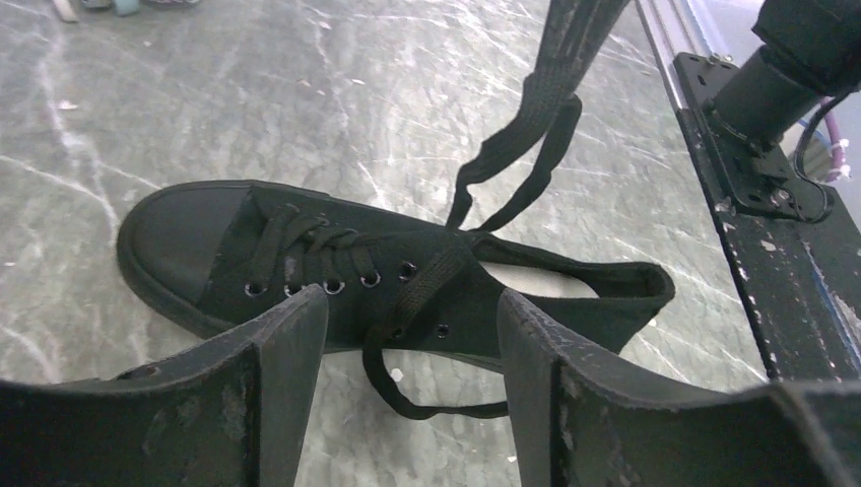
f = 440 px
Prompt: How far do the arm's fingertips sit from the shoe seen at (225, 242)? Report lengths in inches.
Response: 3.7

